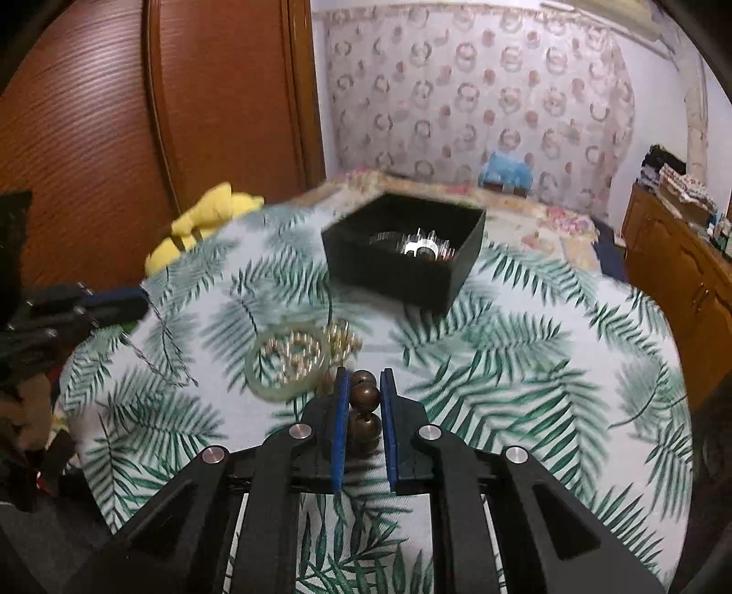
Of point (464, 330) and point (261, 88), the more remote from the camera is point (261, 88).
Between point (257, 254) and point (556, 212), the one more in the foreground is point (257, 254).
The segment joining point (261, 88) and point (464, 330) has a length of 51.3 inches.
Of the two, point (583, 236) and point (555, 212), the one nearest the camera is point (583, 236).
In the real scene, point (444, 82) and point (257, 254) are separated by 78.0 inches, point to point.
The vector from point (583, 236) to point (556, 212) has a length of 8.5 inches.
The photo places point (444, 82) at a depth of 56.4 inches.
